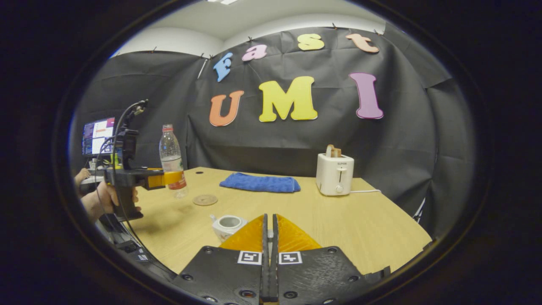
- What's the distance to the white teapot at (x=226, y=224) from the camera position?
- Approximately 226 millimeters.
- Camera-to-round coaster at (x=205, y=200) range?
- Approximately 417 millimeters.
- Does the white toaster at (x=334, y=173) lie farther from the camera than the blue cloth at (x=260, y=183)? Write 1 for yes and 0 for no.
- 0
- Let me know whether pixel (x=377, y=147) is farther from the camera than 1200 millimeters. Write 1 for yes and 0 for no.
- 0
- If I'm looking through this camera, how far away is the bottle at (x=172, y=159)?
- Approximately 259 millimeters.
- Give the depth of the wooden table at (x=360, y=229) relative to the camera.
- Approximately 234 millimeters.
